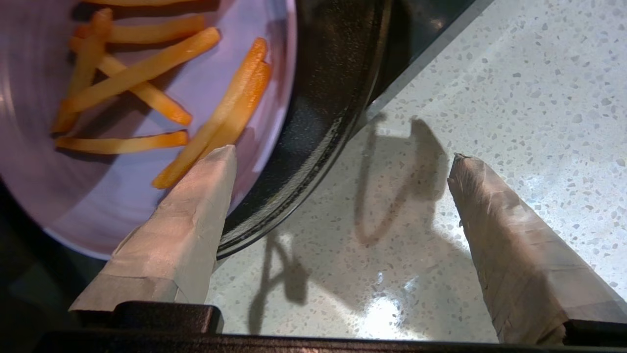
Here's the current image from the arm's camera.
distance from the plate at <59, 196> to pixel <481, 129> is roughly 244 mm
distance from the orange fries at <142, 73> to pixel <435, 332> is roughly 224 mm
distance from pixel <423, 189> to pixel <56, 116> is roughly 221 mm
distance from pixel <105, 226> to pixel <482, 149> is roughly 218 mm
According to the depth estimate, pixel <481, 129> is 178 mm from the camera.
